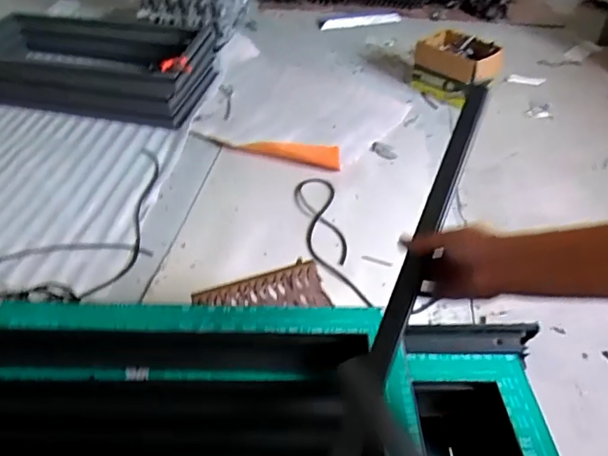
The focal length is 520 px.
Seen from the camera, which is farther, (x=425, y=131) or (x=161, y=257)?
(x=425, y=131)

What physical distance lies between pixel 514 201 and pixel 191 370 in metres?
1.756

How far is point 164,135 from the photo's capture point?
2192 mm

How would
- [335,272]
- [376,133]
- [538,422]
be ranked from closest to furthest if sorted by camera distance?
[538,422] → [335,272] → [376,133]

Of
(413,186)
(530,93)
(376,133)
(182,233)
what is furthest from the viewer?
(530,93)

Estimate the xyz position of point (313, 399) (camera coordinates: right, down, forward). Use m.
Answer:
(0.014, 0.249, 0.762)

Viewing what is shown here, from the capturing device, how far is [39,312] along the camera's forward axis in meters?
0.677

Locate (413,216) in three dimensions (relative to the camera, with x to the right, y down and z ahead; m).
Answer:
(0.407, -0.043, 1.970)

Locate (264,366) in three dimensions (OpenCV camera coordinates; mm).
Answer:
(-56, 197, 740)

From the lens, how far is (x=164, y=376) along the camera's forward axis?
27.68 inches

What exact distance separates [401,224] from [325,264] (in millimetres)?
393

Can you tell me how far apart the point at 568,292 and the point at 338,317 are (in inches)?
12.03

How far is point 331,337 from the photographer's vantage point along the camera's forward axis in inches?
27.78

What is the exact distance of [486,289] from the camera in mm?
538

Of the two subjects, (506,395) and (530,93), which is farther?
(530,93)

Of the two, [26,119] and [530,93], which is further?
[530,93]

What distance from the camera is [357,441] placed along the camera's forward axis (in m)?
0.781

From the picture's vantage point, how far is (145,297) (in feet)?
5.183

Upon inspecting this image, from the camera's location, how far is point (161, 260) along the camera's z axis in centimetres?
176.2

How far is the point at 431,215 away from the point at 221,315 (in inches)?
11.94

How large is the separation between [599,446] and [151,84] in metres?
2.105

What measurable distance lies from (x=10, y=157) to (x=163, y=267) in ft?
3.187

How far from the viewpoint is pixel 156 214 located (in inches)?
73.94
